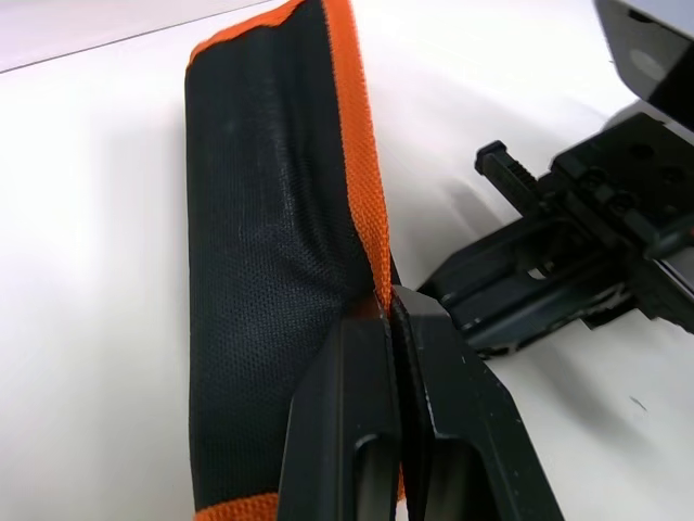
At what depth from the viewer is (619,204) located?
11.4 centimetres

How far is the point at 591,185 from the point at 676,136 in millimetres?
25

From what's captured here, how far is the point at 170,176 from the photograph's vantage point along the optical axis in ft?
0.554

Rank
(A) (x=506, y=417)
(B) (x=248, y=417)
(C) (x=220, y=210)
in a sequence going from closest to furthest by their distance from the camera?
(A) (x=506, y=417) < (B) (x=248, y=417) < (C) (x=220, y=210)

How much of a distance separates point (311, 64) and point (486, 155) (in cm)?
7.6

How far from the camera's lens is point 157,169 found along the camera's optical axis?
0.169 metres

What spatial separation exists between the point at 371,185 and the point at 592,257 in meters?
0.072

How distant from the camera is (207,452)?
92 millimetres

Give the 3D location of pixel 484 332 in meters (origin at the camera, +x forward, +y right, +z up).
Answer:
(0.125, 0.040, -0.022)

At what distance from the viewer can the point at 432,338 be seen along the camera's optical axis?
0.071 meters

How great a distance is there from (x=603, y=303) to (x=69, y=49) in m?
0.262

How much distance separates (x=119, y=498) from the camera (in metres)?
0.100

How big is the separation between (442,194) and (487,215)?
0.021m

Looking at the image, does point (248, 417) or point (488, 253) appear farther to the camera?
point (488, 253)

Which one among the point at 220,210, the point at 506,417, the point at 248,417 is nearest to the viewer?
the point at 506,417

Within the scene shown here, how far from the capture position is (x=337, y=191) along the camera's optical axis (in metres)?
0.112

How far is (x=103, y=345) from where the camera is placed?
124 millimetres

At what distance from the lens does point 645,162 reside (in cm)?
11.6

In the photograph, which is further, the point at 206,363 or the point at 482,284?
the point at 482,284

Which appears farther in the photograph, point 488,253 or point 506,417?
point 488,253

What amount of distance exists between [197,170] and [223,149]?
0.011 meters

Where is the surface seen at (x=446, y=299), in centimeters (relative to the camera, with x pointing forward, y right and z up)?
(12.9, 3.0, -1.2)

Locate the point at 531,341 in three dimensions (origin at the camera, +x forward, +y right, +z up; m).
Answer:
(0.128, 0.056, -0.025)
